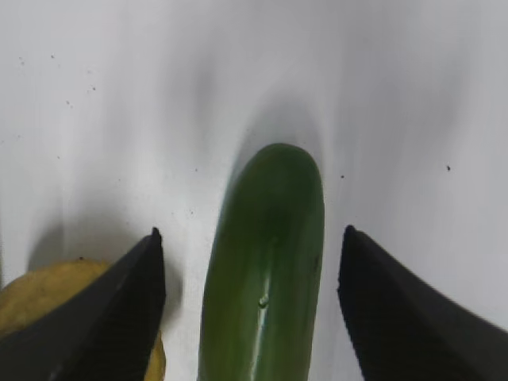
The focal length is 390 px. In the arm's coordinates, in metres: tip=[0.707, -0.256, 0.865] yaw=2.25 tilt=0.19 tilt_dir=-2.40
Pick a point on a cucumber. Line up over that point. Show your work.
Cucumber: at (265, 269)
Going straight down, the gripper lands at: (251, 236)
Error right in the picture ≈ 0.005 m
Error up in the picture ≈ -0.010 m
Picture right, in the arm's axes = (cos(yaw), sin(yaw)) = (cos(2.25), sin(2.25)) = (-0.628, 0.778)
Picture up, in the arm's axes = (-sin(yaw), cos(yaw)) = (-0.778, -0.628)
Move = error right × picture right + error up × picture up = 0.005 × (-0.628, 0.778) + (-0.010) × (-0.778, -0.628) = (0.005, 0.010) m
New position = tip + move = (0.707, -0.256) + (0.005, 0.010) = (0.712, -0.246) m
Distance to move = √(0.005² + 0.010²) = 0.011 m
Already lined up (within 0.02 m)? 0.011 < 0.02, so yes
